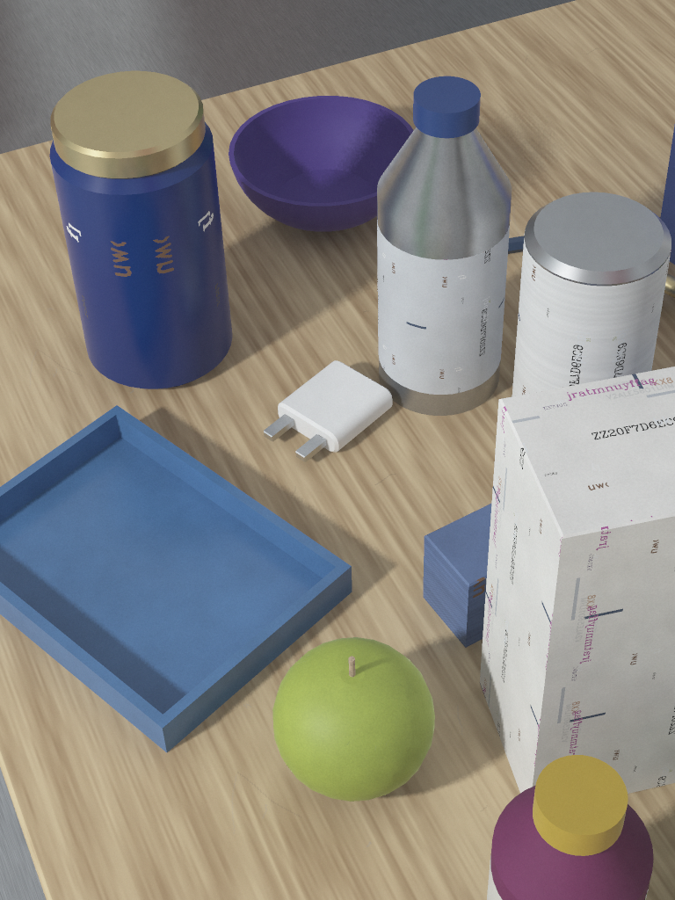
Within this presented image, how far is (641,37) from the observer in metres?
1.036

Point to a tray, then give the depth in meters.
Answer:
[155,575], 0.715 meters

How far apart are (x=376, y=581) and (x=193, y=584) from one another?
0.084 meters

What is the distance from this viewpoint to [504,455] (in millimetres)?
556

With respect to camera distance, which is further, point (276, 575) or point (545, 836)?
point (276, 575)

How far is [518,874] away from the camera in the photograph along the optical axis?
514 millimetres

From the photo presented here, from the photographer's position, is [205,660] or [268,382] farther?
[268,382]

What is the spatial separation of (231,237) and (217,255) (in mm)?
128

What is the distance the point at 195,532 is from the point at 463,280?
174 millimetres

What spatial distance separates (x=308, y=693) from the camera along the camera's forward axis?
602 millimetres

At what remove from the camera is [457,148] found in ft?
2.275

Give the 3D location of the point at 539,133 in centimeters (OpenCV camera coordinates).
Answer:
(12.6, -19.7, 96.1)

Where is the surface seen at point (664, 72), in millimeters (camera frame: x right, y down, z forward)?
(213, -246, 1005)

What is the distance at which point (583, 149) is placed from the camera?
0.947m

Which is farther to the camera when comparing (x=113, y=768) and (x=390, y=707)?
(x=113, y=768)

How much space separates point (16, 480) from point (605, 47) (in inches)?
20.59

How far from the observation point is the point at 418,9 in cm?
241.9

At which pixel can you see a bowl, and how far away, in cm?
(317,160), 93.3 cm

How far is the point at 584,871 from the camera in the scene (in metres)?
0.503
